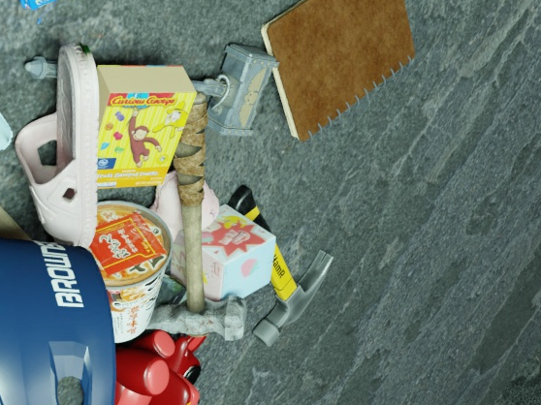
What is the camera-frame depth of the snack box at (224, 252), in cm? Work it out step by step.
Opposite edges: (172, 253), (274, 252)
Real size across the view ~ 12.9 cm
Apparent size = sqrt((274 - 172)**2 + (253 - 252)**2) = 102 px
Focal length ~ 890 px
Distance = focal length * real size / apparent size = 890 * 12.9 / 102 = 112.6 cm
